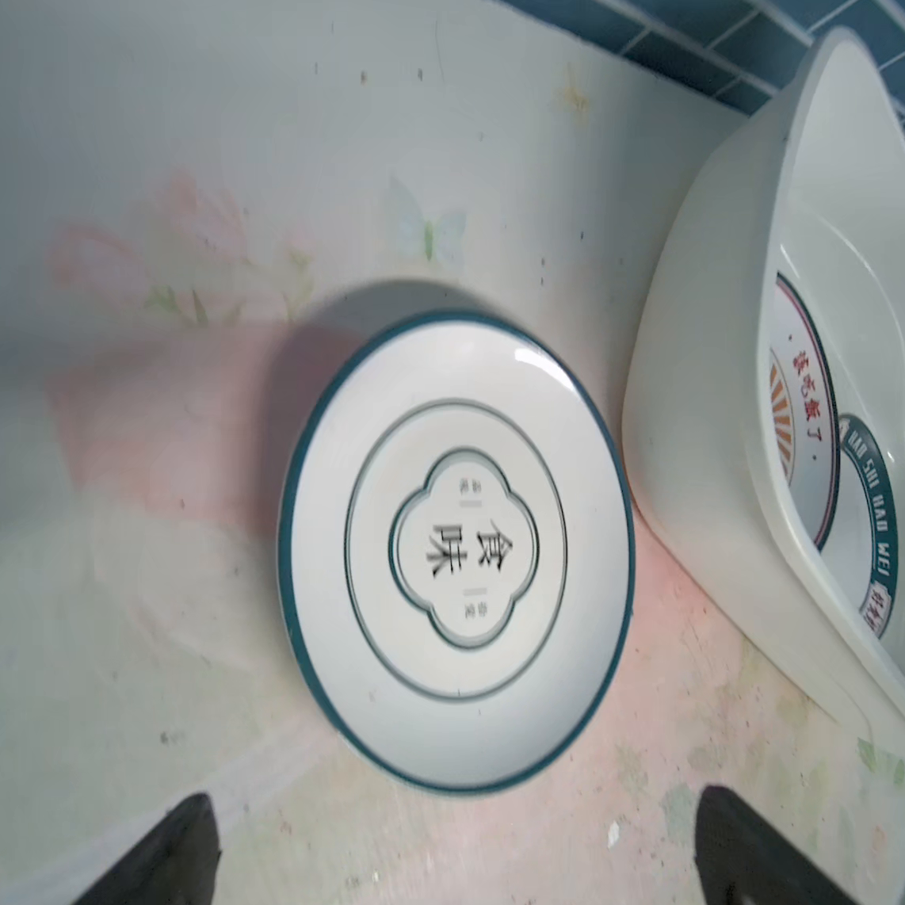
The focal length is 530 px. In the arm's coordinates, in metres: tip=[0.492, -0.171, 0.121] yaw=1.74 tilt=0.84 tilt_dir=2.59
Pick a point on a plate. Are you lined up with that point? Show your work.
Plate: at (456, 518)
Where the gripper would land if lowered straight down: (271, 687)
Error right in the image: about 0.074 m
Error up in the image: about 0.056 m
Image right, in the arm's axes = (cos(yaw), sin(yaw)) = (cos(1.74), sin(1.74)) = (-0.168, 0.986)
Image up, in the arm's axes = (-sin(yaw), cos(yaw)) = (-0.986, -0.168)
Move = error right * image right + error up * image up = 0.074 * (-0.168, 0.986) + 0.056 * (-0.986, -0.168) = (-0.068, 0.064) m
Goal = tip + move = (0.492, -0.171) + (-0.068, 0.064) = (0.424, -0.107) m
Distance to move = sqrt((-0.068)^2 + 0.064^2) = 0.093 m
Lined up (within 0.02 m)? 0.093 >= 0.02, so no
